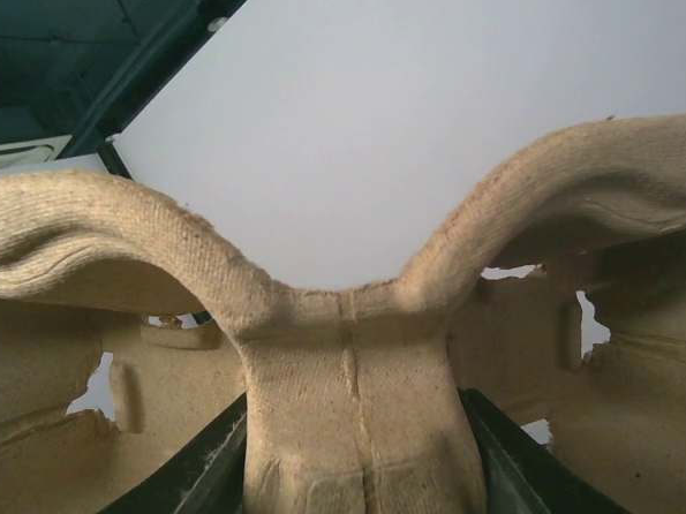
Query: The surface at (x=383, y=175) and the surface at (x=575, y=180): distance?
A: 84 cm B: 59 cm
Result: B
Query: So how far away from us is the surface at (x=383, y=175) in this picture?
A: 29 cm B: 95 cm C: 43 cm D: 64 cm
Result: D
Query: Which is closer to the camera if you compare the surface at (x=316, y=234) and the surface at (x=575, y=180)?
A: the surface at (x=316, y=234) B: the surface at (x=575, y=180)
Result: B
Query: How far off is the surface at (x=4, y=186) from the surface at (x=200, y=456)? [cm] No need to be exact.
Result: 5 cm
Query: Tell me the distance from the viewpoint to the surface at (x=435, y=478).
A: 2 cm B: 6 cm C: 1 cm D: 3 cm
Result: B
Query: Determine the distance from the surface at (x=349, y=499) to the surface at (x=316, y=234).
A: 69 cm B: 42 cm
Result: A
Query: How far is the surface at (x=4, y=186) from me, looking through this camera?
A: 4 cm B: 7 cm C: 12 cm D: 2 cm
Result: B
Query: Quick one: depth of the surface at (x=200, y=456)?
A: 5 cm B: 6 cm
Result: B
